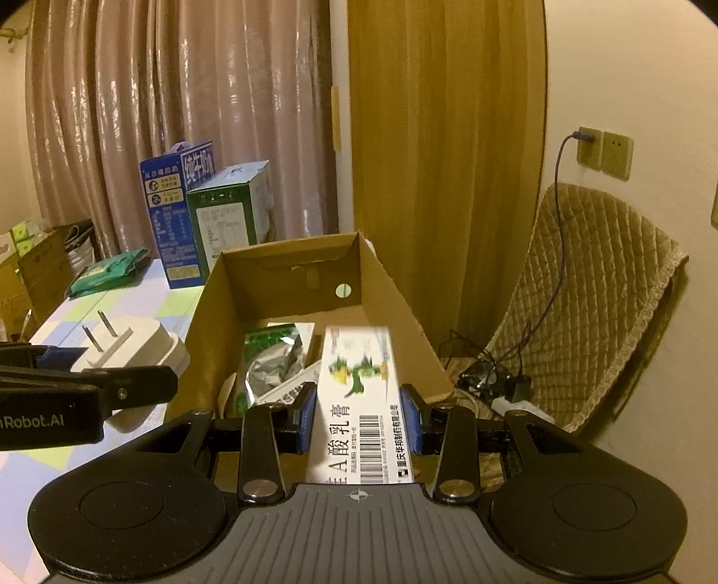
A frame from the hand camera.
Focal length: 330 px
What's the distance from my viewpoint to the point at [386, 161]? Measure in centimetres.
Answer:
68.4
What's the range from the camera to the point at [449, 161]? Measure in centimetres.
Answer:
69.3
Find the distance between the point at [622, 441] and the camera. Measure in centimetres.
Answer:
48.4
